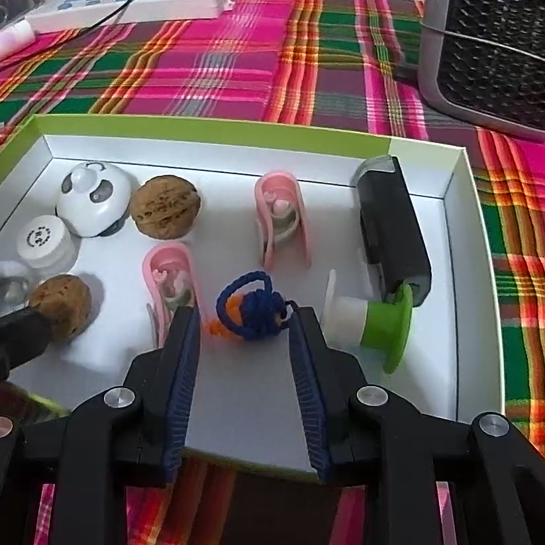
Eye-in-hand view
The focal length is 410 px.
Would rotating the camera to the left push the walnut near column 163, row 207 further from the centre of view?
No
Coming at the walnut near column 163, row 207 from the same side as the grey heater near column 513, row 13: is that the left or right in the camera image?
Right
